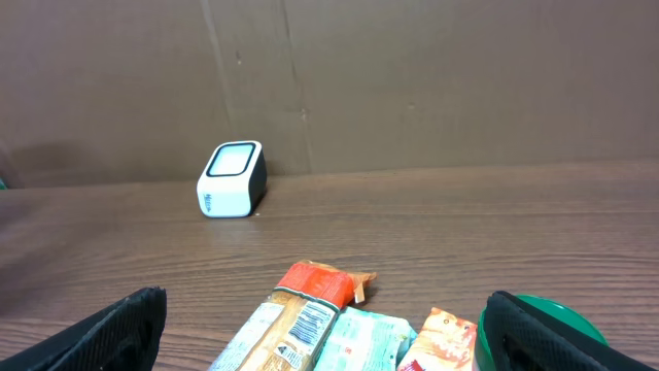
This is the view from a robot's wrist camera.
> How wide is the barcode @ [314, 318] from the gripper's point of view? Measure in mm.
24 millimeters
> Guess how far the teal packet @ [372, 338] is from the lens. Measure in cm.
27 centimeters
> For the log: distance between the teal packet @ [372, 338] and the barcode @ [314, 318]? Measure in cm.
5 centimeters
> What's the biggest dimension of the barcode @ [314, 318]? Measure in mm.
37 millimeters
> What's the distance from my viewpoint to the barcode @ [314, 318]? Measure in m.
0.29 meters
